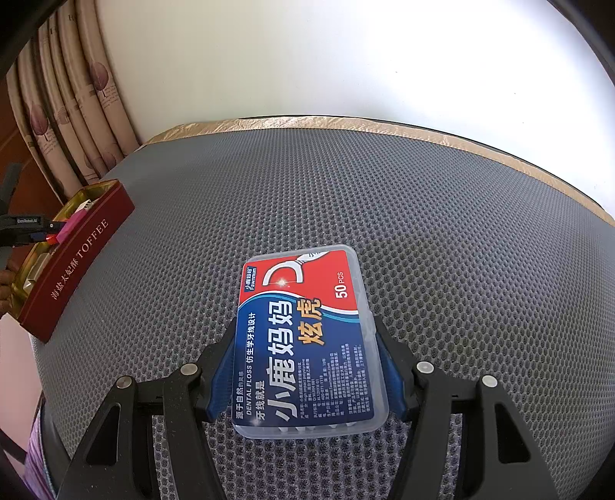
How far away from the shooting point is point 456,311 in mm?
142

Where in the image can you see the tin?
(77, 262)

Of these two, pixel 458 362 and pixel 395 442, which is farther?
pixel 458 362

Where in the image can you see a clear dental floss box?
(308, 346)

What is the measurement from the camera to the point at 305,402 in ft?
0.253

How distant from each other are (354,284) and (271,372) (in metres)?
0.055

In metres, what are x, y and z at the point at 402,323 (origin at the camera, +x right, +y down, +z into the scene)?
(0.064, 0.041, 0.144)

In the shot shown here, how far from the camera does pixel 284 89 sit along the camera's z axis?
395mm

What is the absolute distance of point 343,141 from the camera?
31.5cm

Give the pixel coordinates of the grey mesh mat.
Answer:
(384, 192)

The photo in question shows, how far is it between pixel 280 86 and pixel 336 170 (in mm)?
300

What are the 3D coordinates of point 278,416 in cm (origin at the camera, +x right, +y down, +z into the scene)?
(-1.0, 5.8, 7.5)

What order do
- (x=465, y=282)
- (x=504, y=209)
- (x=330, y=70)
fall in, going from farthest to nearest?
(x=330, y=70) > (x=504, y=209) > (x=465, y=282)

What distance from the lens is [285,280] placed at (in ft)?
0.370

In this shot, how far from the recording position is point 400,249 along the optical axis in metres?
0.182

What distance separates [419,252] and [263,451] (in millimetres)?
181

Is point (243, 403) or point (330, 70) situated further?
point (330, 70)

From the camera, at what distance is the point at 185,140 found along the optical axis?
0.437m

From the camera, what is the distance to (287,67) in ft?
1.150

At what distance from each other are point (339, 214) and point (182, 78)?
0.591m
